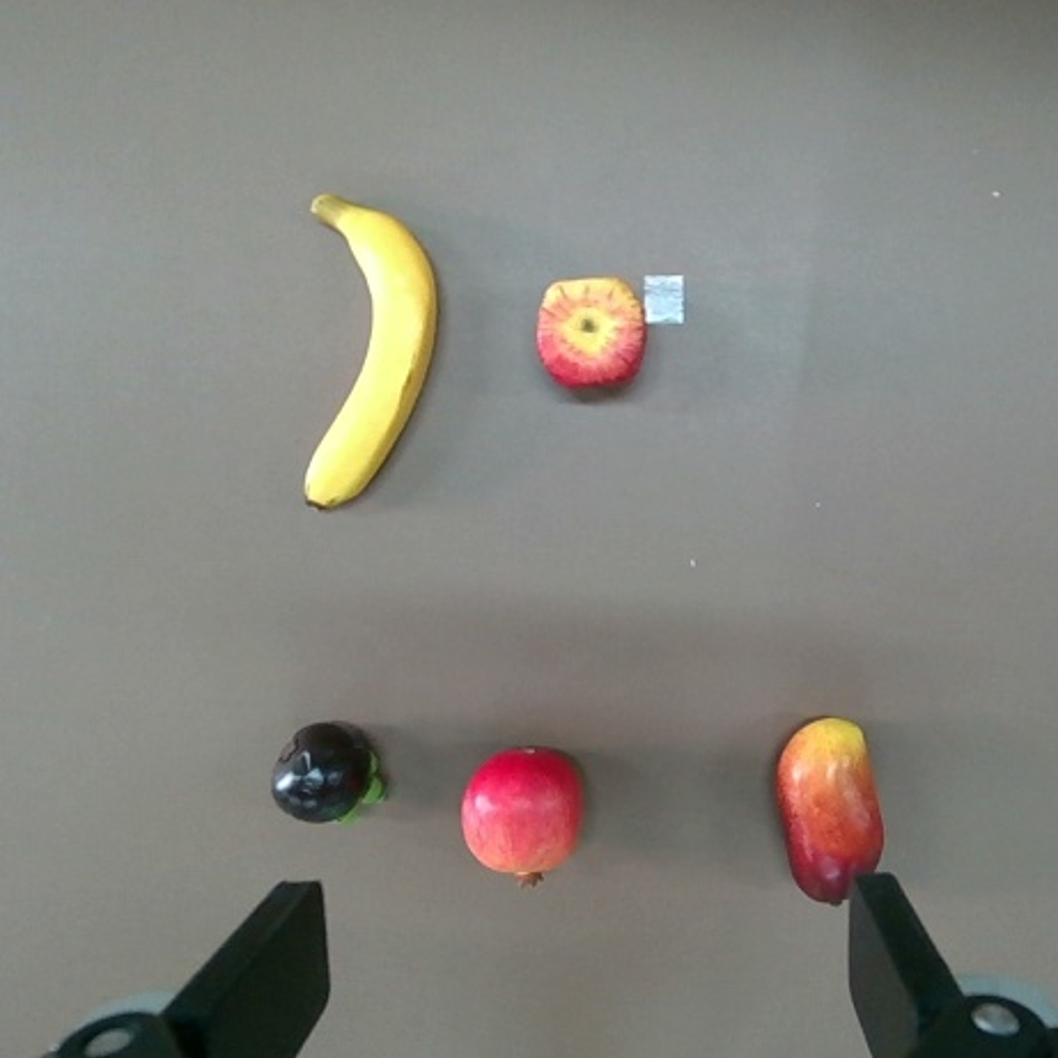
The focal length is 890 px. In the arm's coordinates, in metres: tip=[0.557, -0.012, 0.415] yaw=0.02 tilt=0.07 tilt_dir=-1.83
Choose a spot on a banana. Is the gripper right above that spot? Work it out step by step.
Banana: pixel (382, 349)
Where the gripper would land: (646, 556)
Offset right in the picture ≈ -0.154 m
Offset up in the picture ≈ 0.134 m
Picture right, in the arm's axes = (cos(yaw), sin(yaw)) = (cos(0.02), sin(0.02)) = (1.000, 0.020)
Picture up, in the arm's axes = (-sin(yaw), cos(yaw)) = (-0.020, 1.000)
Move = offset right * picture right + offset up * picture up = -0.154 * (1.000, 0.020) + 0.134 * (-0.020, 1.000) = (-0.157, 0.131) m
New position = tip + move = (0.557, -0.012) + (-0.157, 0.131) = (0.400, 0.119) m
Length of the move = sqrt((-0.157)^2 + 0.131^2) = 0.204 m
Lined up (within 0.02 m)? 0.204 >= 0.02, so no
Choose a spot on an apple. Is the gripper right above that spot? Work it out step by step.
Apple: pixel (593, 331)
Where the gripper would land: (646, 556)
Offset right in the picture ≈ -0.025 m
Offset up in the picture ≈ 0.139 m
Picture right, in the arm's axes = (cos(yaw), sin(yaw)) = (cos(0.02), sin(0.02)) = (1.000, 0.020)
Picture up, in the arm's axes = (-sin(yaw), cos(yaw)) = (-0.020, 1.000)
Move = offset right * picture right + offset up * picture up = -0.025 * (1.000, 0.020) + 0.139 * (-0.020, 1.000) = (-0.028, 0.139) m
New position = tip + move = (0.557, -0.012) + (-0.028, 0.139) = (0.529, 0.127) m
Length of the move = sqrt((-0.028)^2 + 0.139^2) = 0.142 m
Lined up (within 0.02 m)? 0.142 >= 0.02, so no
